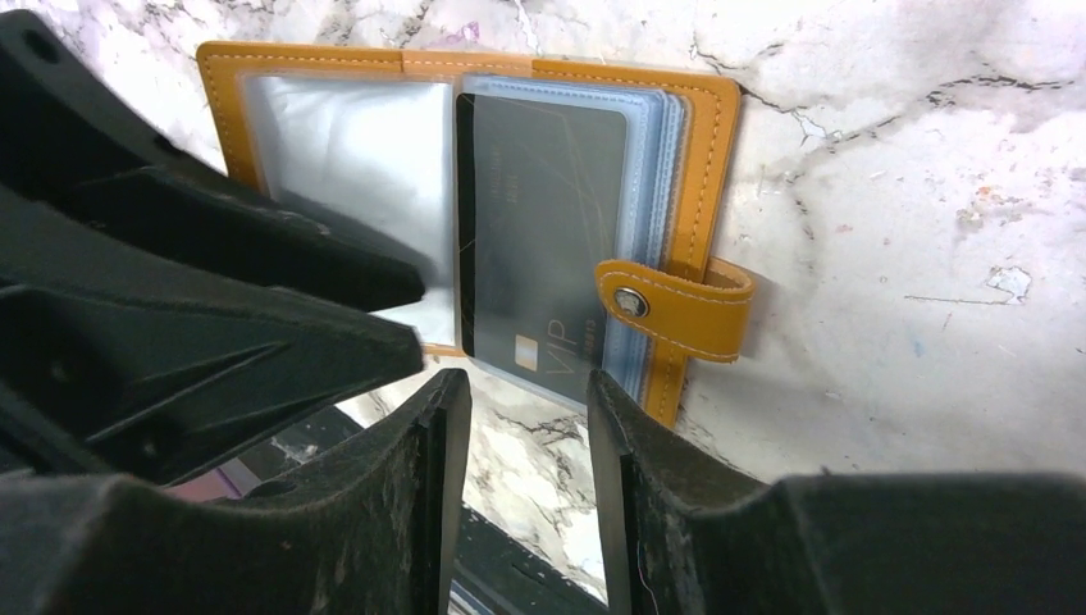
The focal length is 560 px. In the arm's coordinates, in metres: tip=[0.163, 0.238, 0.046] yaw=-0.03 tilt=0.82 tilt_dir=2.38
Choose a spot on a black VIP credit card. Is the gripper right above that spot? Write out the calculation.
Black VIP credit card: pixel (541, 150)
Where the gripper would land: (573, 354)
Offset right in the image ≈ -0.008 m
Offset up in the image ≈ 0.058 m
Image right, in the arm's axes = (cos(yaw), sin(yaw)) = (cos(-0.03), sin(-0.03)) = (1.000, -0.030)
Image up, in the arm's axes = (-sin(yaw), cos(yaw)) = (0.030, 1.000)
Move = offset right × image right + offset up × image up = -0.008 × (1.000, -0.030) + 0.058 × (0.030, 1.000) = (-0.006, 0.058) m
Target = tip + move = (0.163, 0.238) + (-0.006, 0.058) = (0.157, 0.296) m
Length of the move = √((-0.006)² + 0.058²) = 0.058 m
Lined up (within 0.02 m)? 0.058 ≥ 0.02, so no
